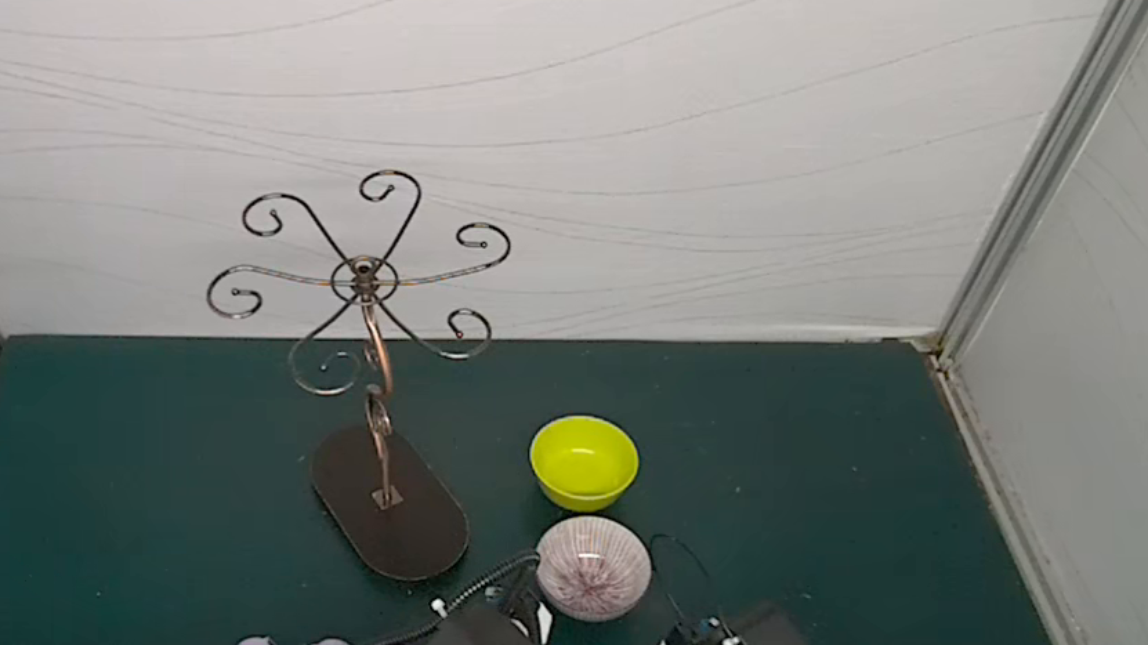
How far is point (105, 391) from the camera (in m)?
1.184
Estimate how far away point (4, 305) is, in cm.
121.8
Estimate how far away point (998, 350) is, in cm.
121.0
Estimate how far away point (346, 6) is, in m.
0.946
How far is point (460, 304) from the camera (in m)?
0.819
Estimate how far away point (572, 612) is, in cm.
97.6
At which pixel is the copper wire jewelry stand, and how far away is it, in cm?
(364, 275), 83.8 cm
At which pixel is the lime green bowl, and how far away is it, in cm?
(583, 463), 110.1 cm
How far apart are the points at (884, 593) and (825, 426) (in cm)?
22.4
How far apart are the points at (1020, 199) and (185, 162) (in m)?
0.896
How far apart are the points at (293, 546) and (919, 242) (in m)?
0.798
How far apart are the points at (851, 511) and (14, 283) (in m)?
0.986
